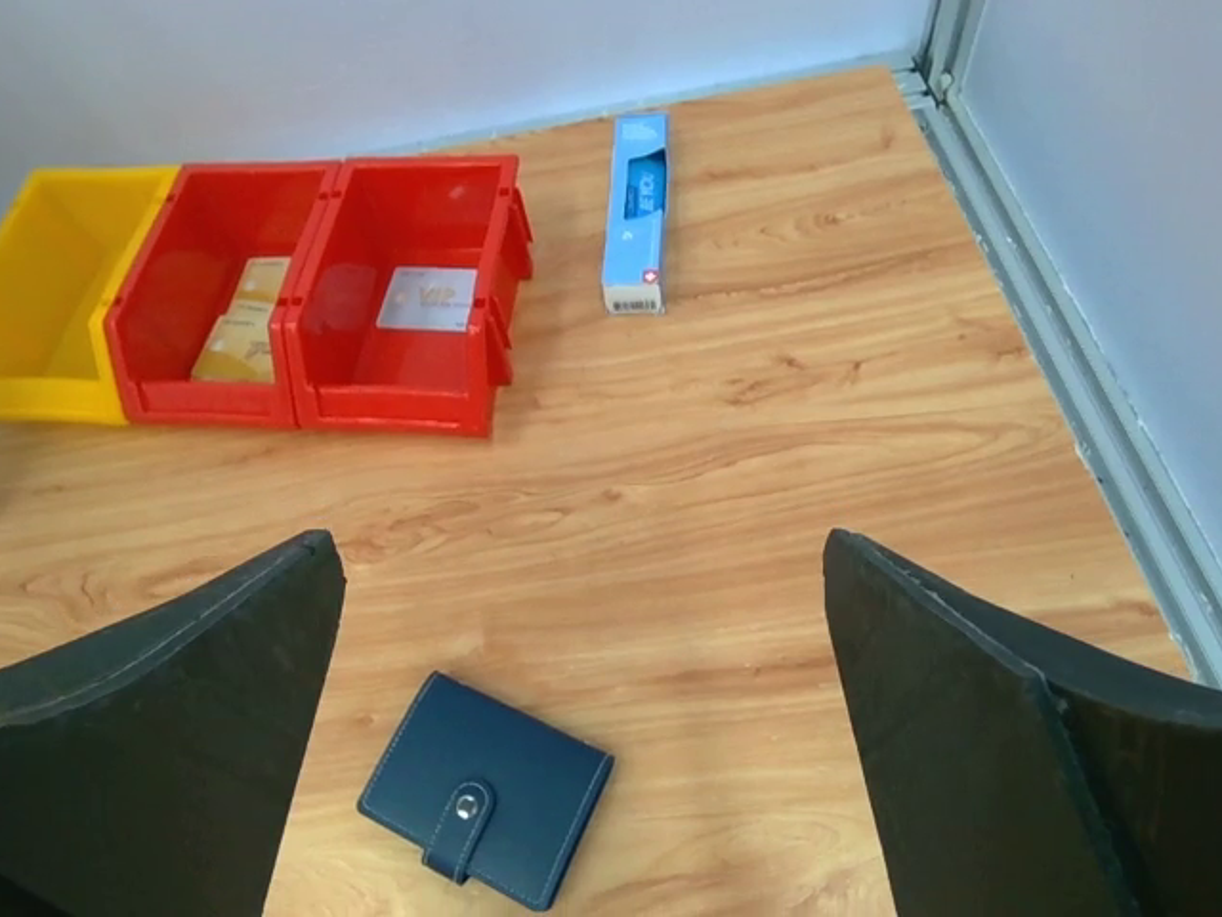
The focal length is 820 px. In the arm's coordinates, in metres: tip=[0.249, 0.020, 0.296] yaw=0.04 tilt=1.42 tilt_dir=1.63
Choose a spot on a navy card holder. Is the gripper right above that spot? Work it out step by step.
Navy card holder: pixel (485, 784)
Spot straight below the gripper: (651, 795)
Gap right in the picture ≈ -0.077 m
Gap up in the picture ≈ 0.004 m
Picture right, in the arm's axes = (cos(yaw), sin(yaw)) = (cos(0.04), sin(0.04)) = (0.999, 0.040)
Picture up, in the arm's axes = (-sin(yaw), cos(yaw)) = (-0.040, 0.999)
Move = gap right × picture right + gap up × picture up = -0.077 × (0.999, 0.040) + 0.004 × (-0.040, 0.999) = (-0.077, 0.001) m
Target = tip + move = (0.249, 0.020) + (-0.077, 0.001) = (0.172, 0.021) m
Distance to move = √((-0.077)² + 0.001²) = 0.077 m
Lined up (within 0.02 m)? 0.077 ≥ 0.02, so no
